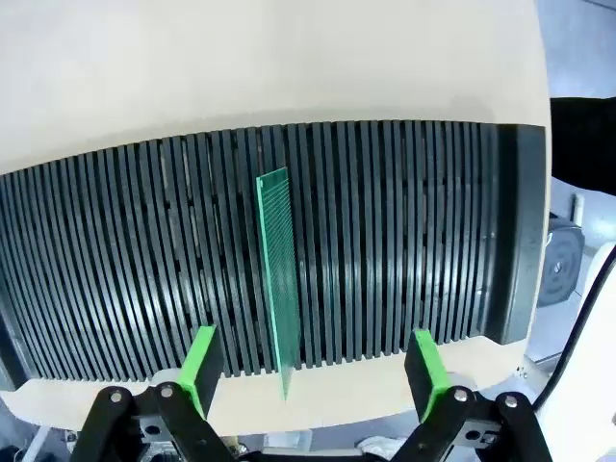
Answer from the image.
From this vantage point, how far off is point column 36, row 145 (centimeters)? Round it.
20 cm or so.
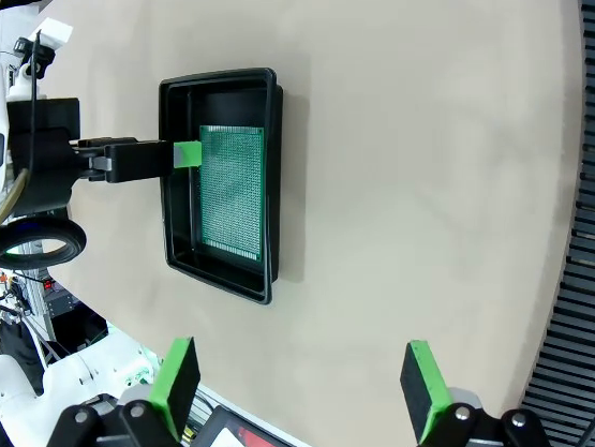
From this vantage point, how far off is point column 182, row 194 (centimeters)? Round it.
37 cm or so.
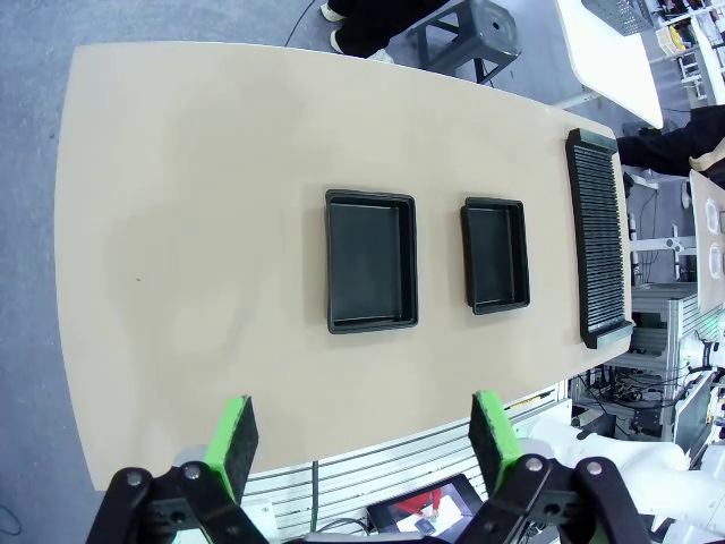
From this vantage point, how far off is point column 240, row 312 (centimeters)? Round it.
50 cm or so.
